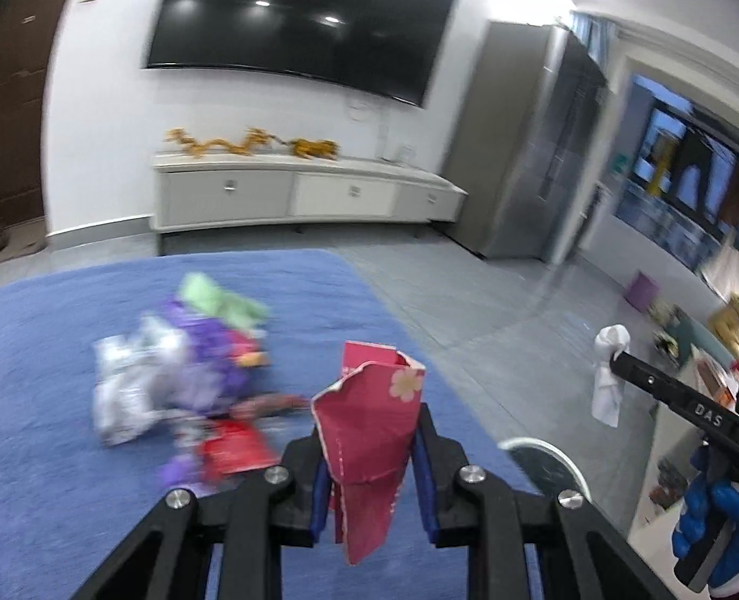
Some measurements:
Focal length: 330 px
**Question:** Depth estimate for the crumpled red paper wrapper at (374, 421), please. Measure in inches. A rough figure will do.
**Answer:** ~4 in

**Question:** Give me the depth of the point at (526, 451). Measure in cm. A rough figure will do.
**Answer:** ~55 cm

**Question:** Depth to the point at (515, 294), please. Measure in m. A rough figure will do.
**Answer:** ~1.84 m

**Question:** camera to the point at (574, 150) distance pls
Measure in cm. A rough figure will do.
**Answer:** ~199 cm

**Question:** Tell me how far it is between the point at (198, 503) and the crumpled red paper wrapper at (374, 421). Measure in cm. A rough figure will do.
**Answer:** ~6 cm

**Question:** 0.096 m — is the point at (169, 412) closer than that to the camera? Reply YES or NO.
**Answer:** NO

